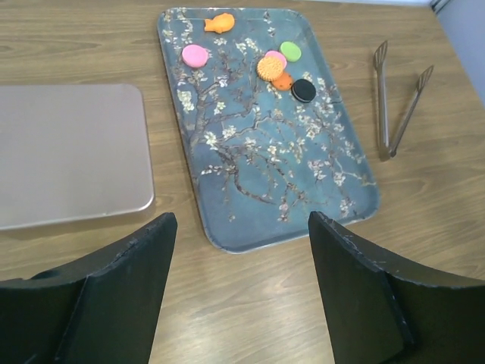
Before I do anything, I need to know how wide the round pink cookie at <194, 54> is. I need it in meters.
0.045 meters.
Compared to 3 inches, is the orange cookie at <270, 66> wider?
No.
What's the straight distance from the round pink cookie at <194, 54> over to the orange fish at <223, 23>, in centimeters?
9.5 centimeters.
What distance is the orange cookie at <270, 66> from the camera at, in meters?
0.544 meters.
